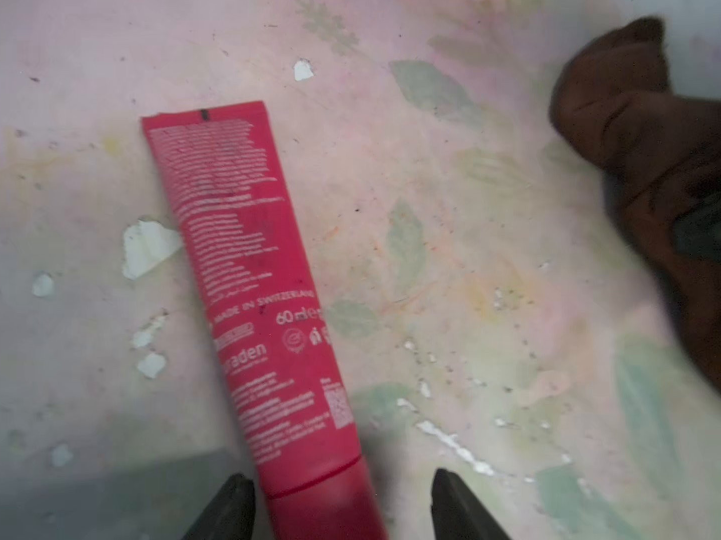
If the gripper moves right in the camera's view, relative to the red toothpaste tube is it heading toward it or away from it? away from it
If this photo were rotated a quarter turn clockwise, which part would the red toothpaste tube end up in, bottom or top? top
